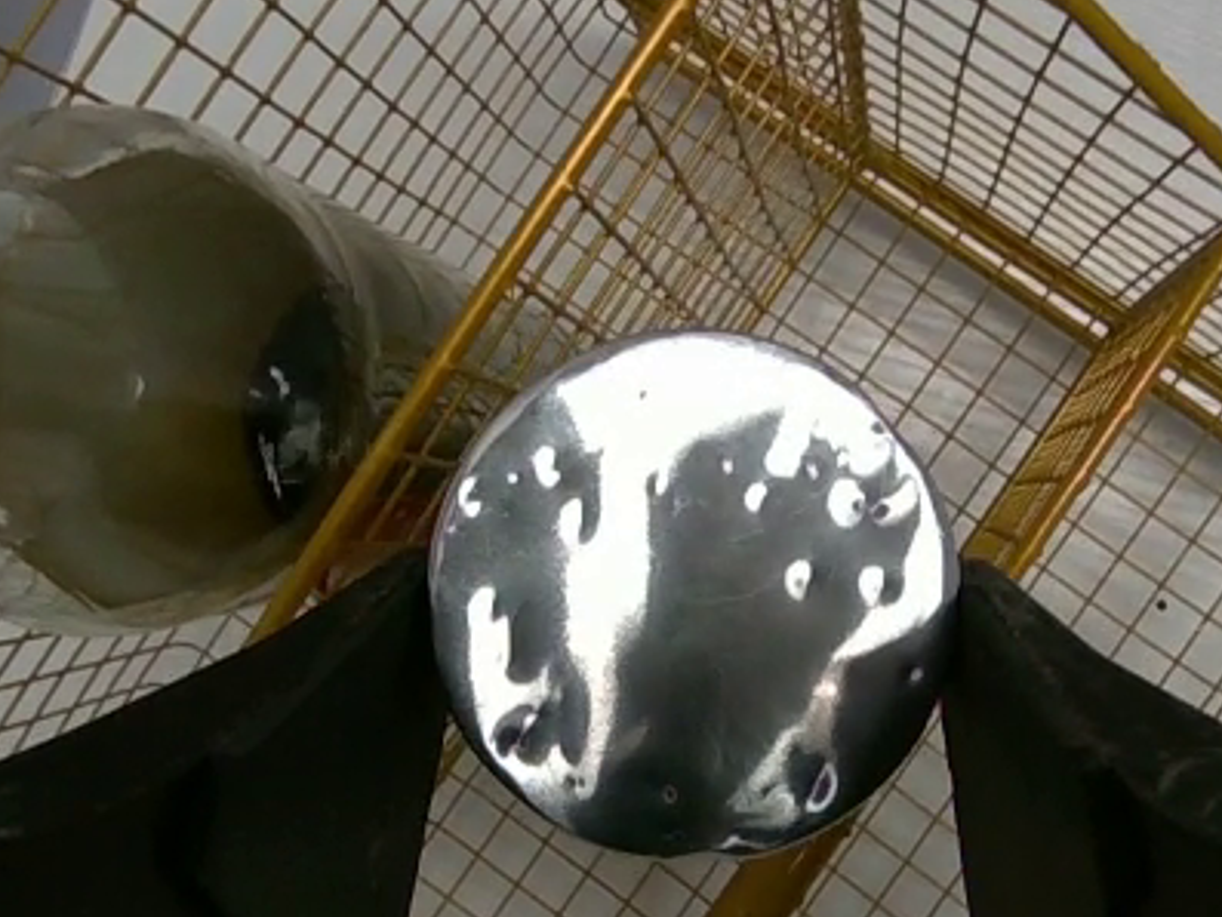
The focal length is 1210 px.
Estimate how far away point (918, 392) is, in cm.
33.5
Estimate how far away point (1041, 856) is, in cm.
9.6
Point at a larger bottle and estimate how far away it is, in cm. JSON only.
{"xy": [121, 401], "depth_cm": 13.3}
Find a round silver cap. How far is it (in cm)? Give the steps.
Pixel: (675, 620)
Endpoints: (429, 593), (955, 593)
Apparent span = 955 - 429 = 526 px
True span ≈ 5.5 cm
Depth = focal length · true span / apparent span = 1210 · 5.5 / 526 = 12.7 cm
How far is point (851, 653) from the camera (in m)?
0.126
